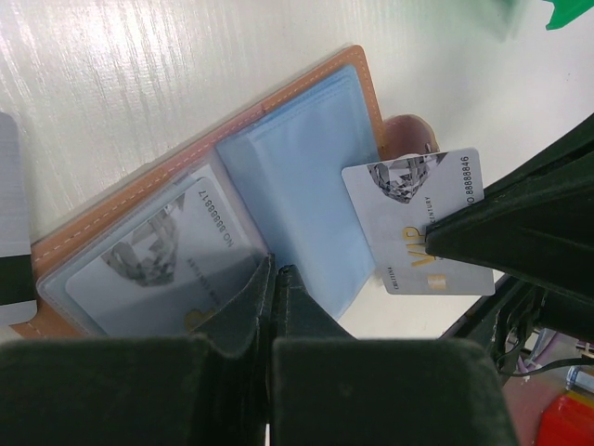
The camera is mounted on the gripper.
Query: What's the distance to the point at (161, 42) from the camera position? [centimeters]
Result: It's about 11cm away.
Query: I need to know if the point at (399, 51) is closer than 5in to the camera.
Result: no
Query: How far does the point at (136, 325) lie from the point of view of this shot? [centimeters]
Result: 11cm from the camera.
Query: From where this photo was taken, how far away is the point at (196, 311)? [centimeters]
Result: Looks like 12cm.
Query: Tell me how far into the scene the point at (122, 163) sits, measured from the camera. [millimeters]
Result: Its depth is about 108mm.
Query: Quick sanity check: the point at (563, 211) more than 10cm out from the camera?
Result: yes
